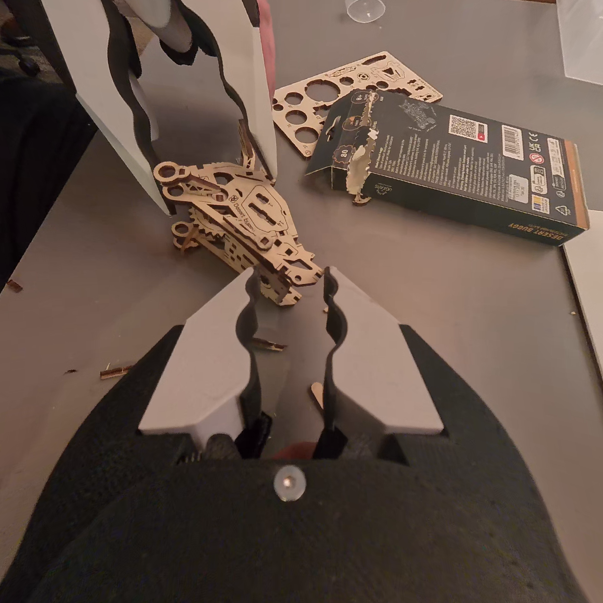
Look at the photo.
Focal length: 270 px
Input: Looking at this photo, is the point at <1, 7> or the dark box at <459, 171> farther from where the picture was taken?
Output: the point at <1, 7>
Input: How much more depth does the point at <527, 193> have than the point at <14, 357>?
Output: around 4.3 centimetres
Input: the depth at the punched sheet at <323, 100>?
Output: around 26.1 centimetres
Input: Determine whether the point at <122, 229> is positioned at a distance of less than 10 centimetres from the camera. Write 1 for yes and 0 for no.
Output: 0
Input: Depth estimate for the point at <183, 300>, please.
Output: around 17.9 centimetres
